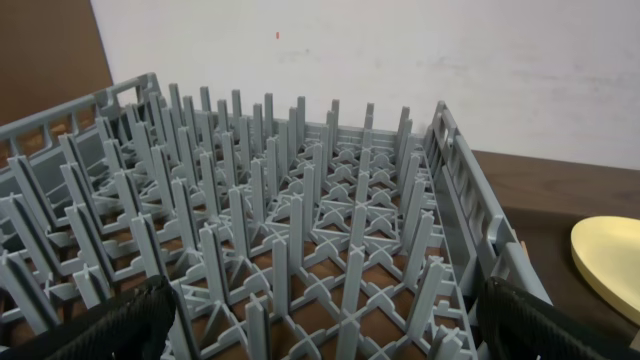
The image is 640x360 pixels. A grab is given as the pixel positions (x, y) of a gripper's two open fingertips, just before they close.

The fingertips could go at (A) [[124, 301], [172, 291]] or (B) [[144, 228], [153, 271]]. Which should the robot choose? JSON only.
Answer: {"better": "B", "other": "misses"}

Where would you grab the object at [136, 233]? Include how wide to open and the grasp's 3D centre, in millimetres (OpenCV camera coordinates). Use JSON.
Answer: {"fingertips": [[117, 255], [176, 242]], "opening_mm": 42, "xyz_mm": [-136, 53, 251]}

